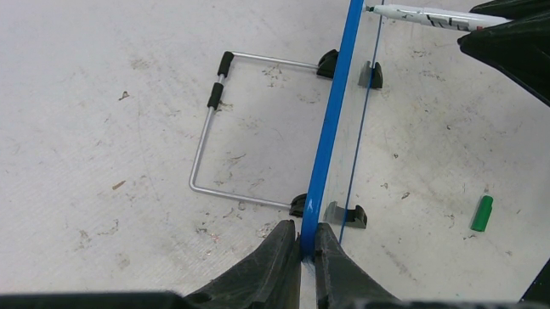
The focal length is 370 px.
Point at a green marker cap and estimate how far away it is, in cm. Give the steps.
Pixel: (481, 212)
Opposite edges: (476, 231), (488, 195)
Size in pixels = sqrt((488 - 476)**2 + (231 - 195)**2) = 38 px
True size ~ 4.2 cm
Distance from the camera = focal length * true size / size in pixels = 370 * 4.2 / 38 = 40.9 cm
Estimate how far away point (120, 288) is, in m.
0.309
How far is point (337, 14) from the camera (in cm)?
43.9
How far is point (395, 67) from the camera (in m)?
0.431
